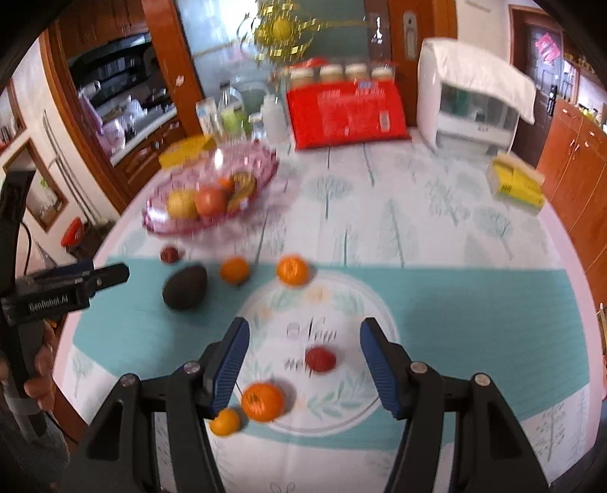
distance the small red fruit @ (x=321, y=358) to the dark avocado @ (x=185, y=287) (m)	0.188
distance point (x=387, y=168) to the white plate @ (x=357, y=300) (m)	0.306
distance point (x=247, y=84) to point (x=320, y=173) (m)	0.447
